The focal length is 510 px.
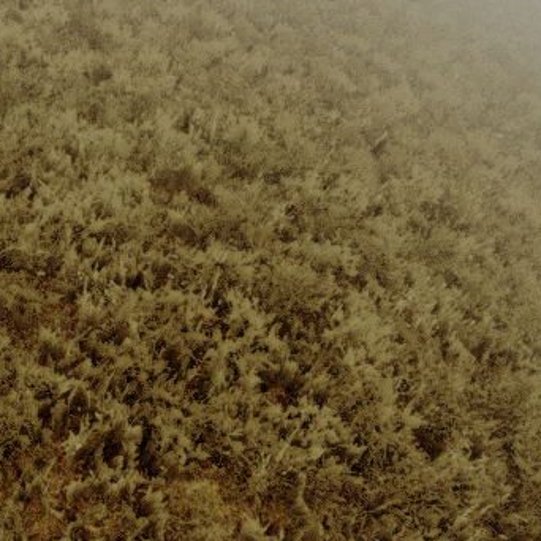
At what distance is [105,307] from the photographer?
3645 mm

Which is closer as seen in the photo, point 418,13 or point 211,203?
point 211,203

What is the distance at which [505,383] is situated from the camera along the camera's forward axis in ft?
15.0

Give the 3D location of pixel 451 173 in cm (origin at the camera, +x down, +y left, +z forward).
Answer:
(-140, -242, 745)

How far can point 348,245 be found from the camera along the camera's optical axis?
17.3ft

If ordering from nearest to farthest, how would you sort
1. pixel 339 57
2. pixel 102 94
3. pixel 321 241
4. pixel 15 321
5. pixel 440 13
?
pixel 15 321, pixel 321 241, pixel 102 94, pixel 339 57, pixel 440 13

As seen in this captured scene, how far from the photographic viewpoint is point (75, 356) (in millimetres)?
3419

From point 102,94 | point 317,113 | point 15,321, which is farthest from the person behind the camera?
point 317,113

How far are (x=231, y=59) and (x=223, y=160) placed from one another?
2.46 meters

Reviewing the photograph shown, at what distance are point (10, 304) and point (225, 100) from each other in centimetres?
429

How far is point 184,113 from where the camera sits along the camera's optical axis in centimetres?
613

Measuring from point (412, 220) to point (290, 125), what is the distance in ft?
6.25

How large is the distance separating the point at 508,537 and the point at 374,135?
564 cm

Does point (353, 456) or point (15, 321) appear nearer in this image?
point (15, 321)

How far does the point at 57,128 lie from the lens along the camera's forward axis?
464 centimetres

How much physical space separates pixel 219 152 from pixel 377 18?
7738 millimetres

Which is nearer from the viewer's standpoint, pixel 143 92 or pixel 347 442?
pixel 347 442

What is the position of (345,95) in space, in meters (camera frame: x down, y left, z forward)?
(-2.92, -1.18, 8.43)

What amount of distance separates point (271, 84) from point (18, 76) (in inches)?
154

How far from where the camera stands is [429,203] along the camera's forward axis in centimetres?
674

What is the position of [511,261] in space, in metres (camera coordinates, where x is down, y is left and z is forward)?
(-0.15, -2.56, 6.16)

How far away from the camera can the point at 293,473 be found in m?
3.64

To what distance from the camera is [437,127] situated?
8723 millimetres
